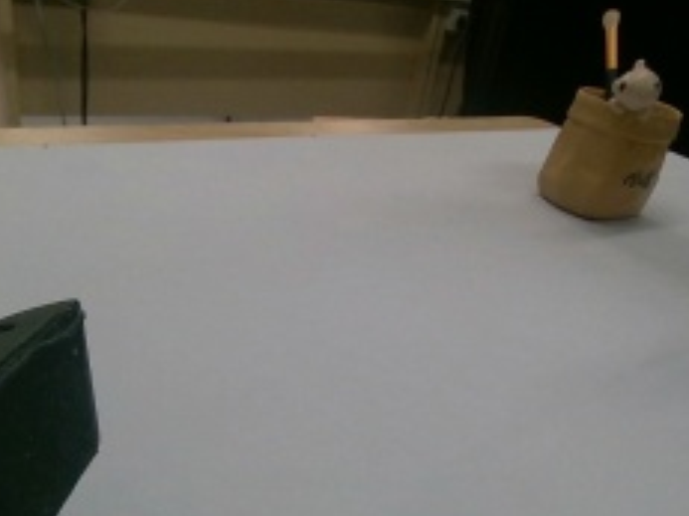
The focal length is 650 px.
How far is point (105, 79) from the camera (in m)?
1.52
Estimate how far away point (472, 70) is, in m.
1.63
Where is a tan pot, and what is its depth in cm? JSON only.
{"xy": [603, 165], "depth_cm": 43.6}
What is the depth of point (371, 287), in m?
0.32
